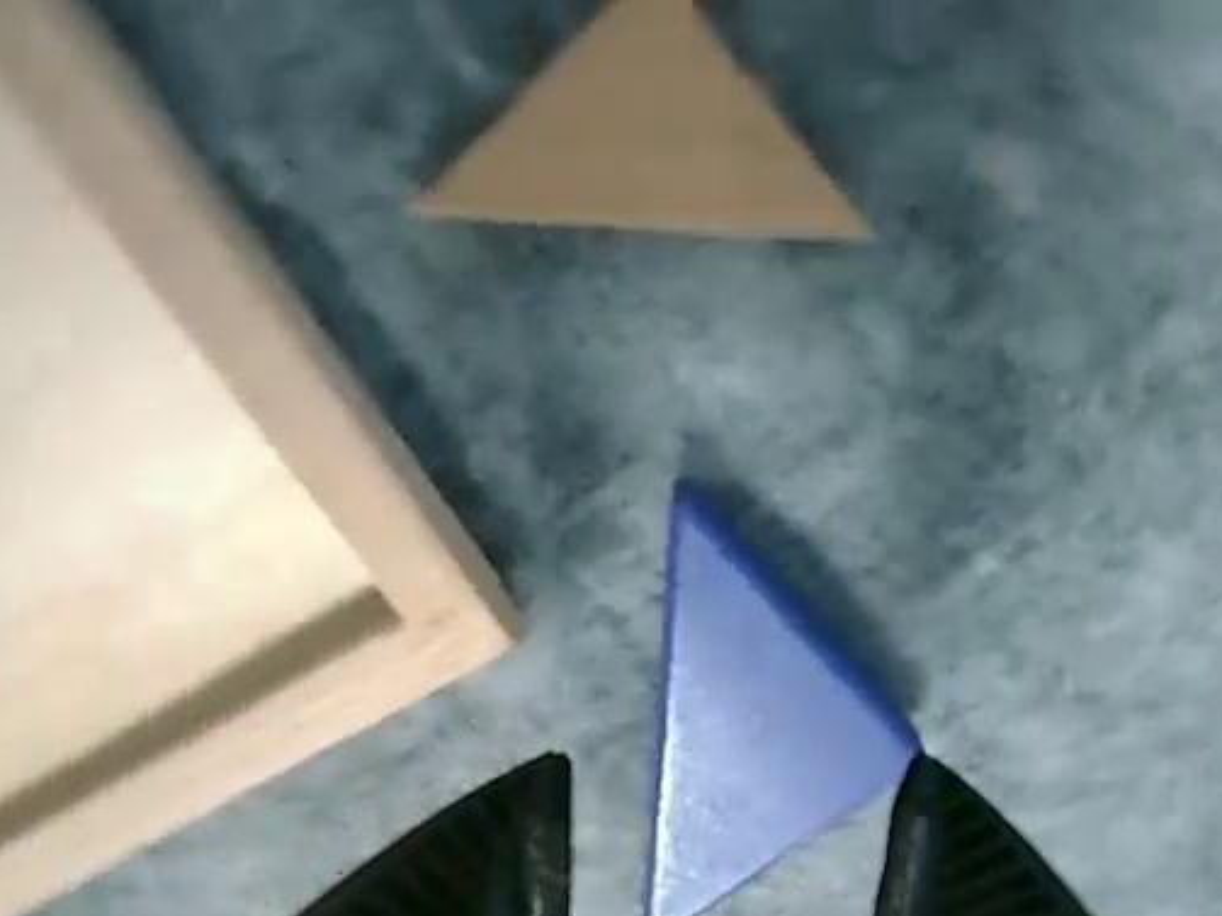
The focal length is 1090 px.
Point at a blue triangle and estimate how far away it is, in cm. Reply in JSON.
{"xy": [751, 720], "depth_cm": 13.9}
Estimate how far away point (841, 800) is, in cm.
14.3
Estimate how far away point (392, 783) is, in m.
0.15
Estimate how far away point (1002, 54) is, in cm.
11.5
